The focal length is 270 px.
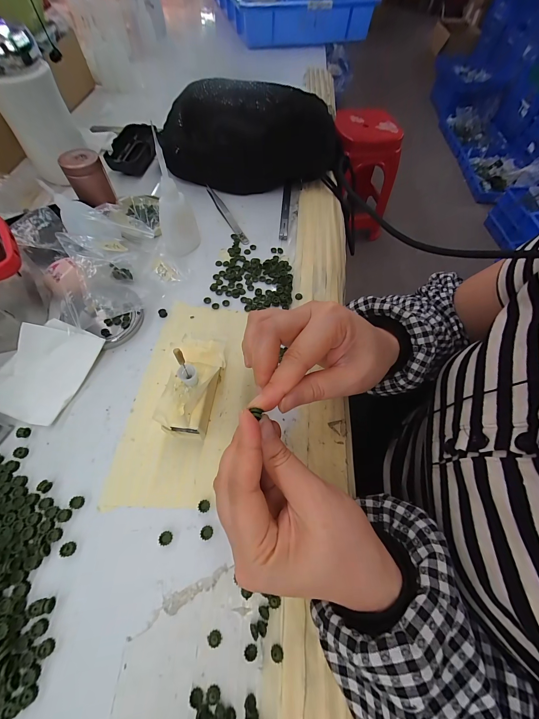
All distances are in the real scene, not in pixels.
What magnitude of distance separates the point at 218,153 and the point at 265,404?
1.222 ft

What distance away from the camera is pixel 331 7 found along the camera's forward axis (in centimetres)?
66.8

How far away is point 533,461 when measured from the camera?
169 mm

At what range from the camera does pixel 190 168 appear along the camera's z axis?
0.381m

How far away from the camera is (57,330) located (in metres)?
0.253

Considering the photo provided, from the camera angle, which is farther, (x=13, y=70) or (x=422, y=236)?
(x=422, y=236)

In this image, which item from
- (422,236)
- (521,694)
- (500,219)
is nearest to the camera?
(521,694)

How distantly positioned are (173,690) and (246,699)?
0.147 ft

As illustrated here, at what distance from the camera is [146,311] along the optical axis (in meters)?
0.291

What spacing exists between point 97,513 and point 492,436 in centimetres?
29.7

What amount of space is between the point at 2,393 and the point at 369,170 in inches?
72.63

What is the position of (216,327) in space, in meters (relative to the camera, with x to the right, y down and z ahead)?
(-0.058, -0.036, 0.293)

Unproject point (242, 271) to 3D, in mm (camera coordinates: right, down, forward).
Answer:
(-33, -108, 326)

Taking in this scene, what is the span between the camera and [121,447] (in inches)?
9.05

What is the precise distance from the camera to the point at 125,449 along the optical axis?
0.230 metres

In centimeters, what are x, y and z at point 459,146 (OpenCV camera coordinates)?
(140.9, -159.0, 198.6)

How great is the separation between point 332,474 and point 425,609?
3.79 inches

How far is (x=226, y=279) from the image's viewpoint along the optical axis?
0.321 meters

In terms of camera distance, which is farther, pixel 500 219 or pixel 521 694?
pixel 500 219

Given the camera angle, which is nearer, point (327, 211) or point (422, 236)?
point (327, 211)

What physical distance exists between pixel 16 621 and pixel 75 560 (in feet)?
0.127

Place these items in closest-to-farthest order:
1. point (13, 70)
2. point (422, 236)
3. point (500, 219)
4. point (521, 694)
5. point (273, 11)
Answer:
point (521, 694) < point (13, 70) < point (273, 11) < point (500, 219) < point (422, 236)

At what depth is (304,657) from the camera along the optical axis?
0.173 meters
